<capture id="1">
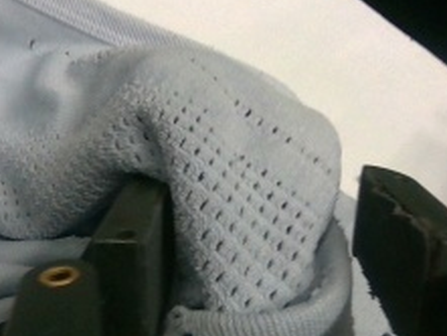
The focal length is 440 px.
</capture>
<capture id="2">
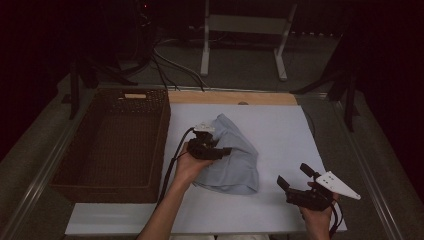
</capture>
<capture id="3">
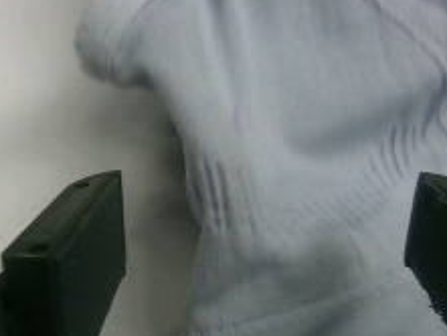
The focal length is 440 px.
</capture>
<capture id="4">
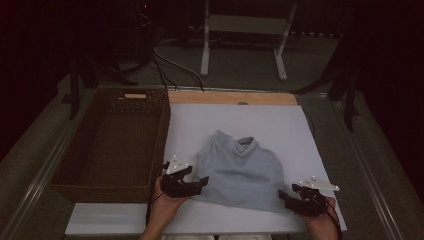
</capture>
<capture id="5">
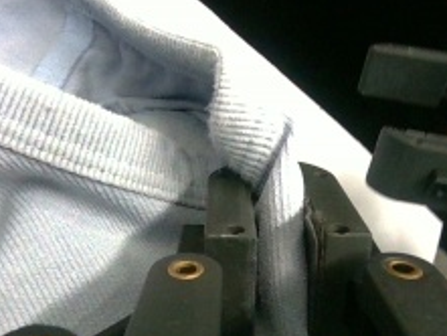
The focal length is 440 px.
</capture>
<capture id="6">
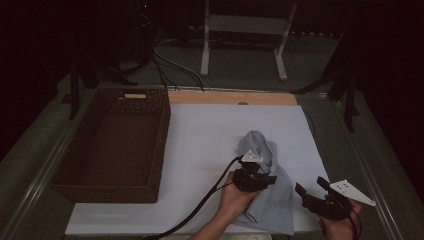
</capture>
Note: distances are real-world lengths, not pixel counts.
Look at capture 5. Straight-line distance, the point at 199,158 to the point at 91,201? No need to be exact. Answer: about 1 inch
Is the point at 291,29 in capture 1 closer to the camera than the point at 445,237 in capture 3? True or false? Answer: false
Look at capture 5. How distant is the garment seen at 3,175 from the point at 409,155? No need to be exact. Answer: about 5 inches
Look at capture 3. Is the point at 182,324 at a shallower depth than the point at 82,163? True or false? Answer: true
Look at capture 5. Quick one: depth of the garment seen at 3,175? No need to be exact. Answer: about 4 inches
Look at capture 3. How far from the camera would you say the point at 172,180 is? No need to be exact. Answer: about 7 inches
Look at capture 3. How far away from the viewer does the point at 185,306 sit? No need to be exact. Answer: about 5 inches
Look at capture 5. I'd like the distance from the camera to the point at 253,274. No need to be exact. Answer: about 3 inches
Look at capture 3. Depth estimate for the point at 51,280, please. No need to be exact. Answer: about 3 inches
